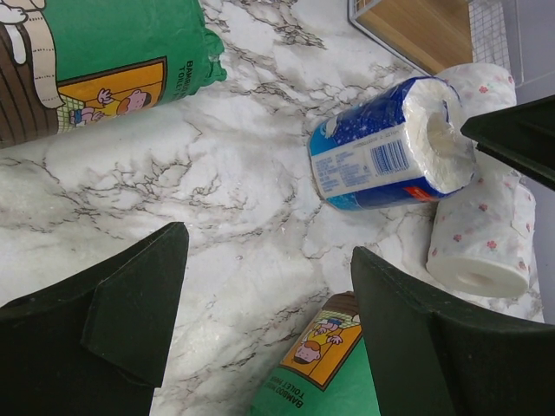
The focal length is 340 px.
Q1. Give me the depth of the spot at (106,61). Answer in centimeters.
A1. approx. 15.6 centimeters

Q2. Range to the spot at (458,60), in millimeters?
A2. approx. 541 millimeters

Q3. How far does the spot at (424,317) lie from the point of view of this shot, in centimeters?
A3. approx. 8.4 centimeters

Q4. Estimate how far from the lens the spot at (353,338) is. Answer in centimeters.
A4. approx. 24.0 centimeters

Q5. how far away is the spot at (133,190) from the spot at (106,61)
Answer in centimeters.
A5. approx. 10.0 centimeters

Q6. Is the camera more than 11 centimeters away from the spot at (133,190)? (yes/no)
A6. yes

